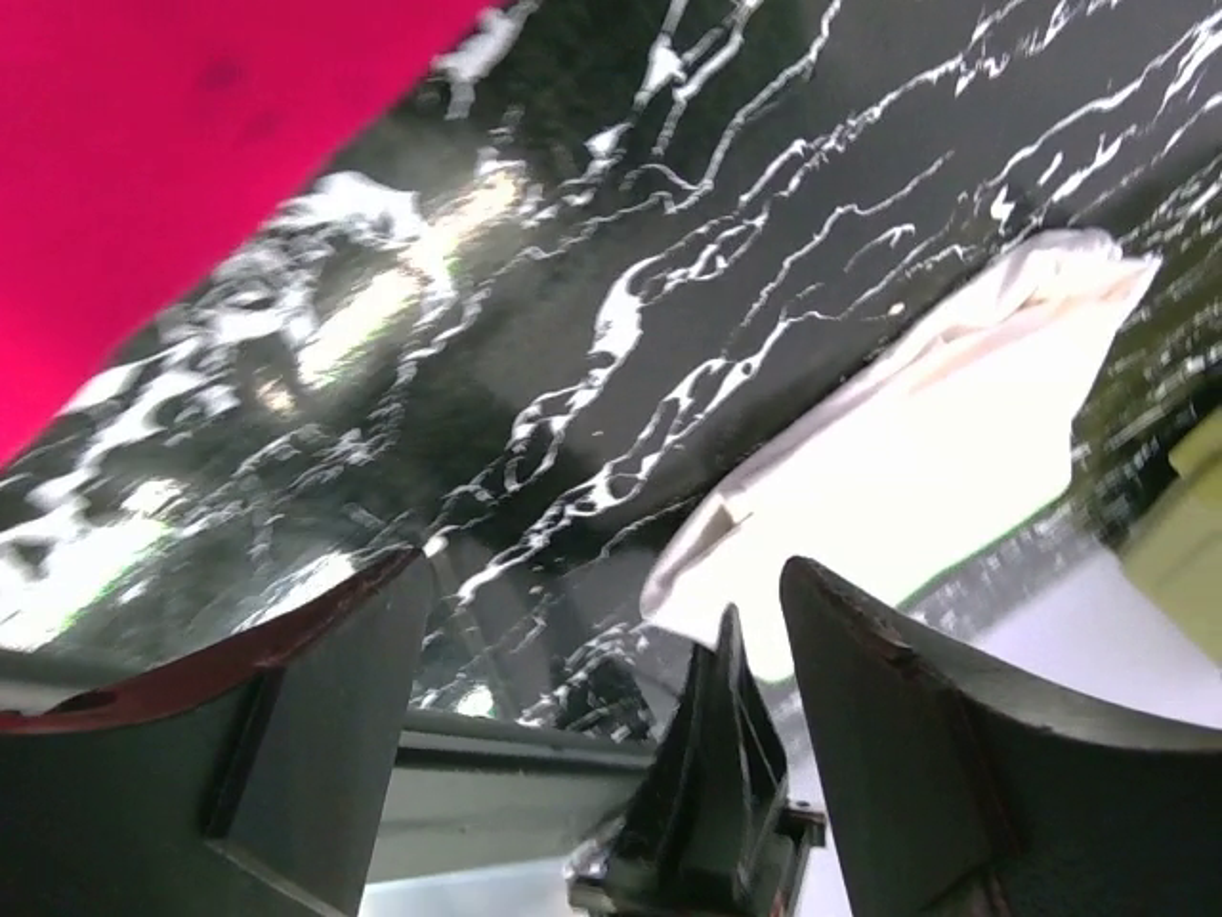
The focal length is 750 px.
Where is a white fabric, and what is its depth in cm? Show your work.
Location: (940, 447)
Edges: (701, 641), (1156, 271)
Size in the image = sqrt((1156 - 701)**2 + (641 - 271)**2) = 586 px
Actual size ~ 22.9 cm
Depth = focal length * actual size / size in the image = 750 * 22.9 / 586 = 29.3 cm
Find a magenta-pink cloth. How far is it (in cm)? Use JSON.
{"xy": [163, 123], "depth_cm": 11.0}
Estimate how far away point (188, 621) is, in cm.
22.0
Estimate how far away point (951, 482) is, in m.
0.352
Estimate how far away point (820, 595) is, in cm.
12.3
